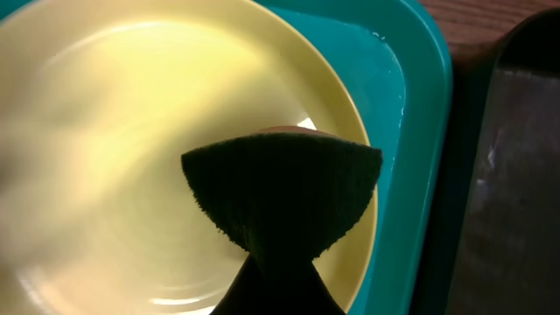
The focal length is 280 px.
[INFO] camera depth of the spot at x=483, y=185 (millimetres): 144
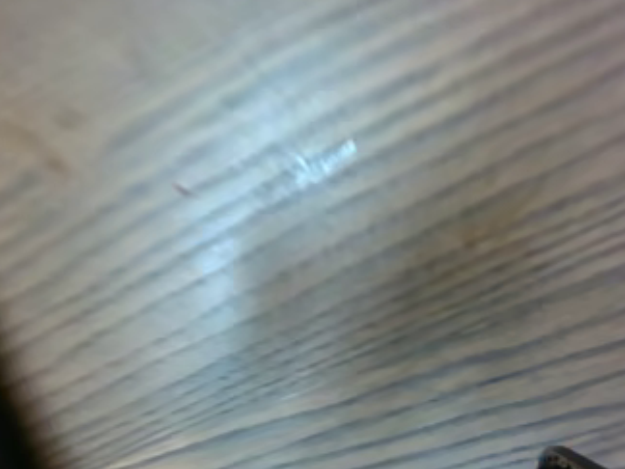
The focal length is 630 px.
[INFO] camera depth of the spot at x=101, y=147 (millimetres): 225
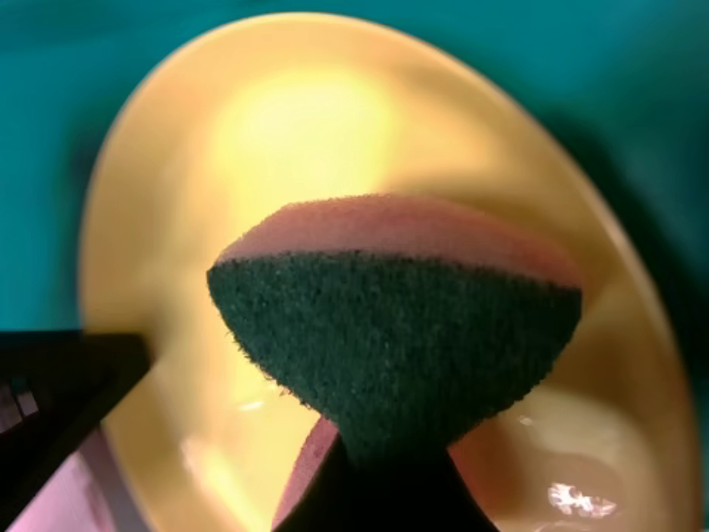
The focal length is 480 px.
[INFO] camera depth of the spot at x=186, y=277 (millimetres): 166
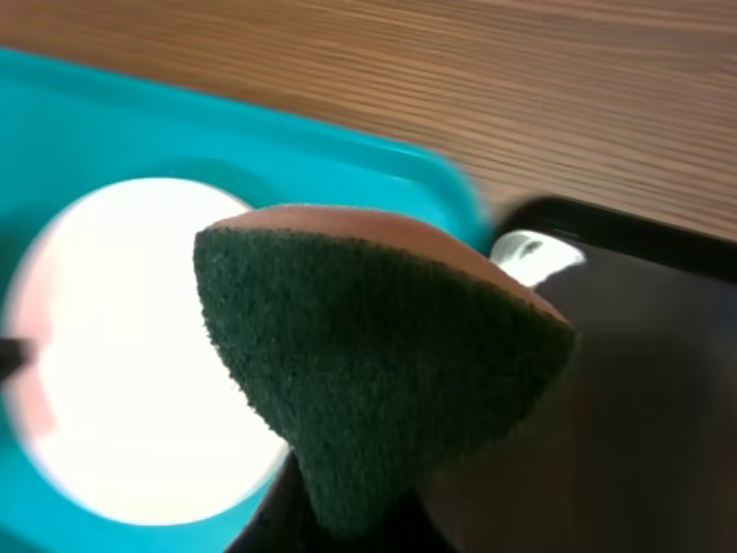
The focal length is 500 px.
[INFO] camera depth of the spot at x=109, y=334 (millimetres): 292
